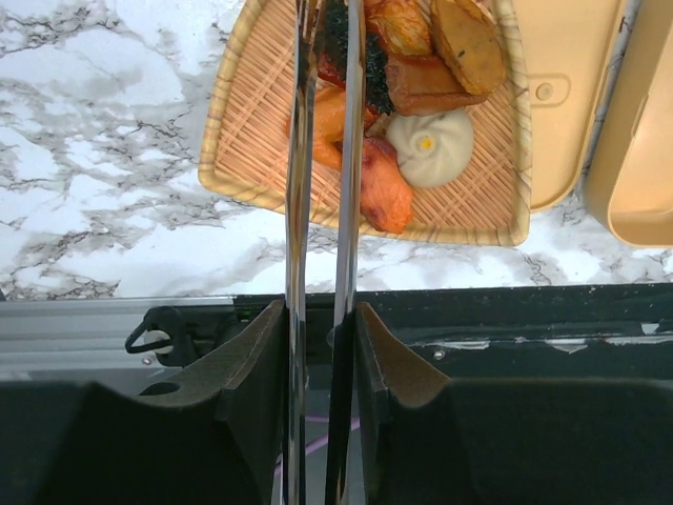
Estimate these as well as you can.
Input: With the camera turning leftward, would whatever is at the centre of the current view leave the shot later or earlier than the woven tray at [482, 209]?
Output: later
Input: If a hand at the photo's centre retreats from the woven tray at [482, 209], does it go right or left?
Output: left
